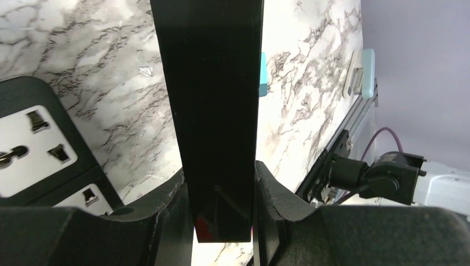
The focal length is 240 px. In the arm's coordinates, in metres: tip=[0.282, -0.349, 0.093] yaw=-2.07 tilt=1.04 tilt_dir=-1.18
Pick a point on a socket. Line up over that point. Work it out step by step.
Socket: pixel (30, 130)
Spot straight below the gripper: (160, 149)
Gap right in the picture ≈ -0.086 m
Gap up in the picture ≈ 0.026 m
Picture right, in the arm's axes = (cos(yaw), sin(yaw)) = (cos(-2.07), sin(-2.07)) = (-0.479, -0.878)
Picture up, in the arm's axes = (-sin(yaw), cos(yaw)) = (0.878, -0.479)
Move = gap right · picture right + gap up · picture up = -0.086 · (-0.479, -0.878) + 0.026 · (0.878, -0.479) = (0.064, 0.063) m
Target = tip + move = (0.282, -0.349) + (0.064, 0.063) = (0.346, -0.286) m
Distance to move = √(0.064² + 0.063²) = 0.090 m
Lined up already (within 0.02 m)? 0.090 ≥ 0.02, so no
